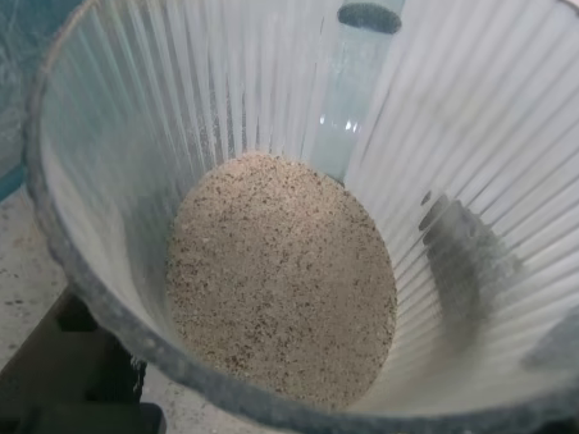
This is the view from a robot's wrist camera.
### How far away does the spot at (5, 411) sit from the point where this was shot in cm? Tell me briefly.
Around 6.1 cm.

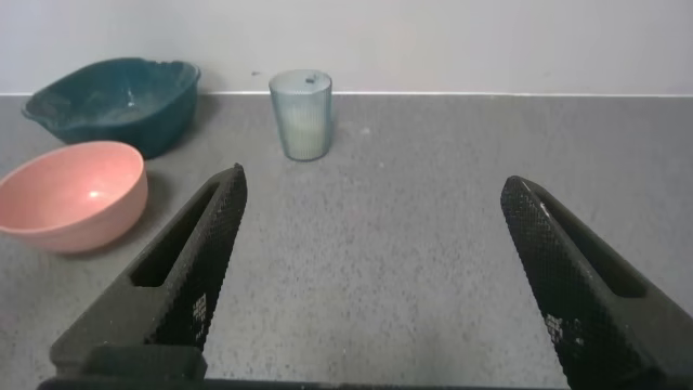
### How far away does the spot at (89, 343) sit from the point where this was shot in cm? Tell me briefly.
Around 6.4 cm.

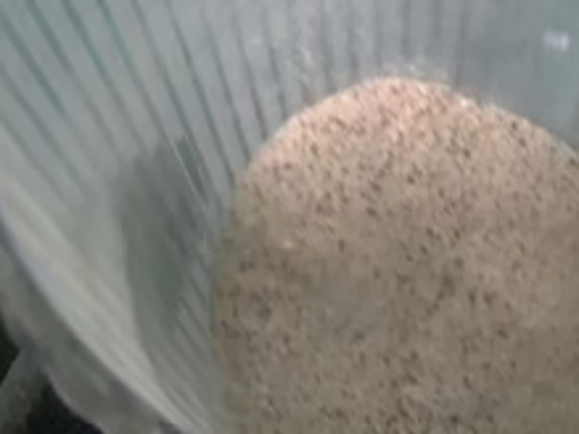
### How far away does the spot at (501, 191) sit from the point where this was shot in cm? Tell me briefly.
Around 16.9 cm.

